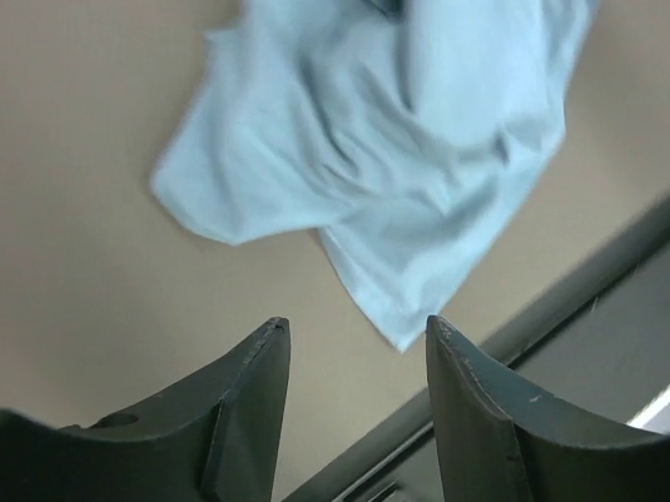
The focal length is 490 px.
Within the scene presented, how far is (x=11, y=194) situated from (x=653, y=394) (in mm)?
551

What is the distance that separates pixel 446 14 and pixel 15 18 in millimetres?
270

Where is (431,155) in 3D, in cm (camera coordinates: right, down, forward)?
(6.6, -6.5, 33.3)

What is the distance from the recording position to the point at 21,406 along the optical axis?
0.336 meters

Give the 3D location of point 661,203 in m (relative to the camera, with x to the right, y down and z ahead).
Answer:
(0.297, -0.043, 0.431)

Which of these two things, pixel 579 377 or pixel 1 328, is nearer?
pixel 1 328

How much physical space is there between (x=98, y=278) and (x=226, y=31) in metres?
0.190

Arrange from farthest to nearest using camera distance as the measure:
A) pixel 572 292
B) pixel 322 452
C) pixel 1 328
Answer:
pixel 572 292, pixel 322 452, pixel 1 328

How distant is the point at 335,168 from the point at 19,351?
24.6 cm

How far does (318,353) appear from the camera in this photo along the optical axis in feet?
1.235

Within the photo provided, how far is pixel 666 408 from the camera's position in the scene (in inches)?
17.60

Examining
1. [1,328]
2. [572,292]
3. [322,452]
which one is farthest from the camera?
[572,292]

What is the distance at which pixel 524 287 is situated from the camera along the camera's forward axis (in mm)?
410

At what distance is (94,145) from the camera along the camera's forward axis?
33.2cm

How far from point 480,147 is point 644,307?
0.233 m

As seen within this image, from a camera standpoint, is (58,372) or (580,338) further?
(580,338)

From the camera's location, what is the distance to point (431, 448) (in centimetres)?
40.0

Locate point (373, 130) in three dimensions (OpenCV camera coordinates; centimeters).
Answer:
(2.5, -7.6, 31.2)

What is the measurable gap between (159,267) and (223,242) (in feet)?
0.163

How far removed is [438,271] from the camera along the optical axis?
384 mm

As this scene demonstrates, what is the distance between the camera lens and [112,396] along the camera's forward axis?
348 millimetres

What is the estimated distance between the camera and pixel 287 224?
0.338 metres

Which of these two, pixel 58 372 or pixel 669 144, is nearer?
pixel 58 372
